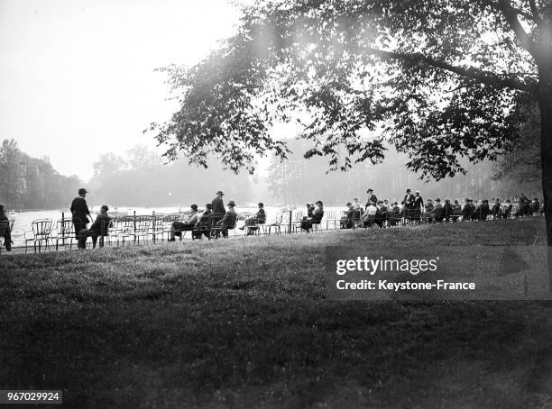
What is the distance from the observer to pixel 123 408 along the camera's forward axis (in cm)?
394

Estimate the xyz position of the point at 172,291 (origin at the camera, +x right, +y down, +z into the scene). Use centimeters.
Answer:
(-185, 156, 796)

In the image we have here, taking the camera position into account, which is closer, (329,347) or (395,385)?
(395,385)

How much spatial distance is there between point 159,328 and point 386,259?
6.31 m

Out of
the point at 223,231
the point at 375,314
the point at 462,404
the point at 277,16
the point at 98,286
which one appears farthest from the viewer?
the point at 223,231

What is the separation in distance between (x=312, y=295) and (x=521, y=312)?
3.25 meters

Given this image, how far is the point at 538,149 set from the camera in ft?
116

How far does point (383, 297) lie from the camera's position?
7.59 metres

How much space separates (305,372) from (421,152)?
28.7 ft

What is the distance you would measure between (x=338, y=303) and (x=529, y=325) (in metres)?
2.68

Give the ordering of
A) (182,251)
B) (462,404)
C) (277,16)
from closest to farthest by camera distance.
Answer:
(462,404) < (277,16) < (182,251)

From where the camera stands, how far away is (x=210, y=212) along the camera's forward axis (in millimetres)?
18719

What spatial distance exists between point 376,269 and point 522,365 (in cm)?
517

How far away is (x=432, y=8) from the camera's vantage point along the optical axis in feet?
33.9

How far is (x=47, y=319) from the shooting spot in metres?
6.27

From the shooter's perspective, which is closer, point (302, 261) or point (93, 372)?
point (93, 372)

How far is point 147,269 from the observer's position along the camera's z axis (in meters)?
9.78

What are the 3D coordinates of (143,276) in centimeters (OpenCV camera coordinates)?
(-278, 151, 933)

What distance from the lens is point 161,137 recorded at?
1152cm

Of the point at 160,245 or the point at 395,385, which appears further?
the point at 160,245

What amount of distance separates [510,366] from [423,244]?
32.7 feet

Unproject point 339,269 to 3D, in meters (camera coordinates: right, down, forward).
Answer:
(1.41, 1.45, 9.83)

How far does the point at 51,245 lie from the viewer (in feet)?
54.6
